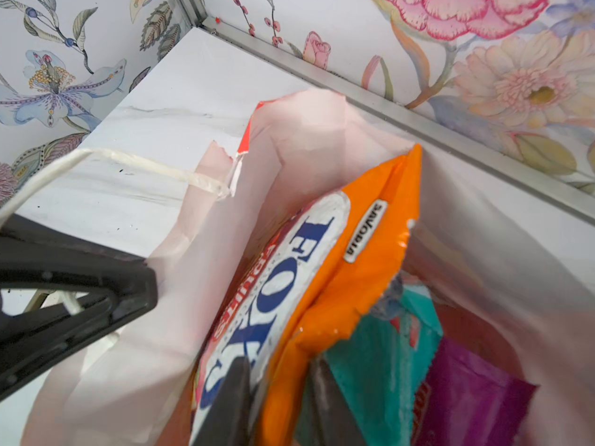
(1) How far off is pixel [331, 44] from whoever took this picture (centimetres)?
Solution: 43.2 cm.
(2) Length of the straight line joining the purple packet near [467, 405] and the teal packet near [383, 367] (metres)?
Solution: 0.076 m.
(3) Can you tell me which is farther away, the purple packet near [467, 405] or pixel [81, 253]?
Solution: The purple packet near [467, 405].
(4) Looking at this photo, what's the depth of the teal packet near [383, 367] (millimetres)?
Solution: 121 mm.
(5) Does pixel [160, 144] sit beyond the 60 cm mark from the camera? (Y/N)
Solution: N.
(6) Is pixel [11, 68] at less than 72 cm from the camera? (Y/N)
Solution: Y.
